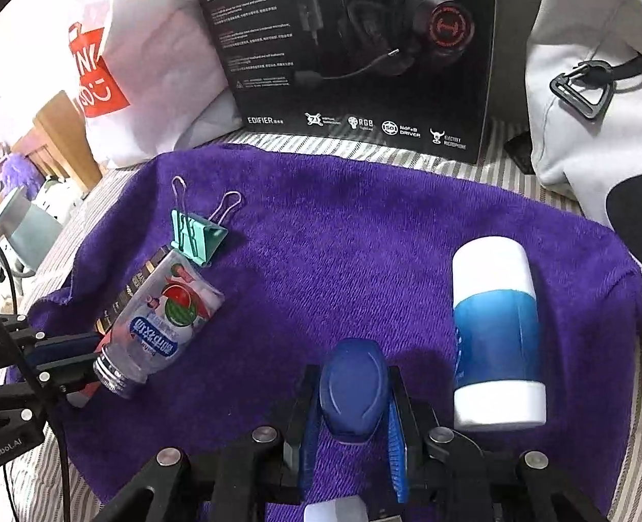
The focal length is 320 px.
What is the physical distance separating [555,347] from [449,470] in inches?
3.79

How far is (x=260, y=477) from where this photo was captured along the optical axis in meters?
0.059

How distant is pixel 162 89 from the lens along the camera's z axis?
219mm

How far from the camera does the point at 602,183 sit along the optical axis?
0.103 meters

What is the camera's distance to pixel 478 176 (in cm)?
19.1

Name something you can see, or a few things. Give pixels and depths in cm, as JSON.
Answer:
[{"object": "purple towel", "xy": [346, 233], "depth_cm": 17.4}]

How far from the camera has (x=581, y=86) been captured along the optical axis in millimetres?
99

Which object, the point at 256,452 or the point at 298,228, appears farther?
the point at 298,228

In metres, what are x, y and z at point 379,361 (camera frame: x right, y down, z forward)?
(0.019, 0.033, 0.099)

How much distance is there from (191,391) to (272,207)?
118mm

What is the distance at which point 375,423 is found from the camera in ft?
0.287

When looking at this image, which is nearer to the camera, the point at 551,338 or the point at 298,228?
the point at 551,338

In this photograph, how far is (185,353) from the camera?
155mm

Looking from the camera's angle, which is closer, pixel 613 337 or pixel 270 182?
pixel 613 337

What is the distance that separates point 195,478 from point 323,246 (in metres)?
0.134

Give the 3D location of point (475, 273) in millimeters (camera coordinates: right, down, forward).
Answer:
(60, 4, 112)

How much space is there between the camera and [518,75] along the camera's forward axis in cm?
15.5
